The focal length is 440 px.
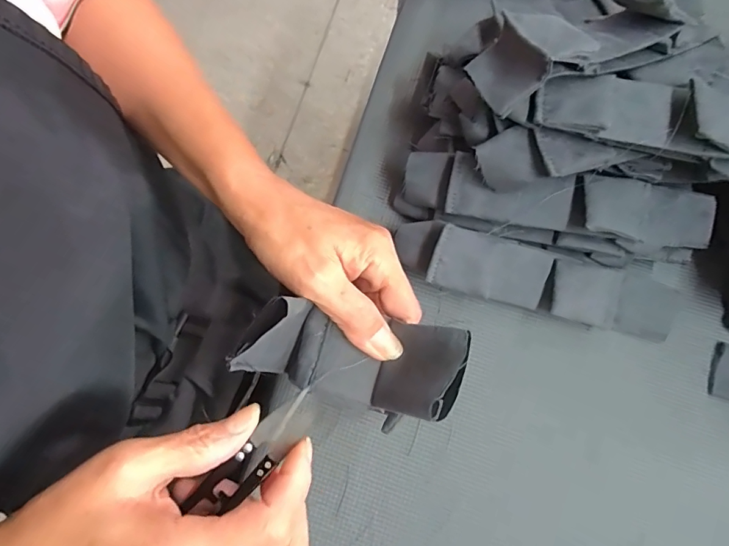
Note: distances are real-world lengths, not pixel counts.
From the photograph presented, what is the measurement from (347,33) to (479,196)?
4.652 feet

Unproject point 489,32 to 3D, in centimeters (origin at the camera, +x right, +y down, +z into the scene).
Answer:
(9.5, -18.2, 33.2)

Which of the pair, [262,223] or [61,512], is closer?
[61,512]

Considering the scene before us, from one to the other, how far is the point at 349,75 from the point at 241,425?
4.706 ft

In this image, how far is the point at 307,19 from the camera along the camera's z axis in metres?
1.581

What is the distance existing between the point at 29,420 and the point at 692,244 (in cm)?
42.0

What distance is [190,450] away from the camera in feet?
0.601

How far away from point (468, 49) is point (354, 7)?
1.467 metres

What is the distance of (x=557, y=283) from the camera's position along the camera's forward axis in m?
0.328

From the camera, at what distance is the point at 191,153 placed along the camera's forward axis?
0.786ft

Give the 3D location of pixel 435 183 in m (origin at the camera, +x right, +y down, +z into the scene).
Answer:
(0.055, -0.069, 0.340)

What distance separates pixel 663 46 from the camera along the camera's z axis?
304 millimetres

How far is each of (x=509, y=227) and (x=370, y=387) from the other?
0.627 feet

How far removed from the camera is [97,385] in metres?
0.218

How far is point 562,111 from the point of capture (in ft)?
0.914

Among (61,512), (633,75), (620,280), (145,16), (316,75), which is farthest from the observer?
(316,75)

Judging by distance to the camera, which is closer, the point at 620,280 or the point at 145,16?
the point at 145,16

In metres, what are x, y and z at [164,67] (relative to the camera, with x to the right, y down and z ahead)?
(-0.115, -0.118, 0.257)

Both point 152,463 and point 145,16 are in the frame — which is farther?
point 145,16

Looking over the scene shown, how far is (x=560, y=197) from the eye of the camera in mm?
328

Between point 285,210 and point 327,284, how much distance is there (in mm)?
45

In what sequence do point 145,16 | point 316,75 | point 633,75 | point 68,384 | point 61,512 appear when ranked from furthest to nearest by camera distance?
point 316,75
point 633,75
point 145,16
point 68,384
point 61,512

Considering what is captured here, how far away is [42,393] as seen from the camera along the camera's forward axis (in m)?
0.190
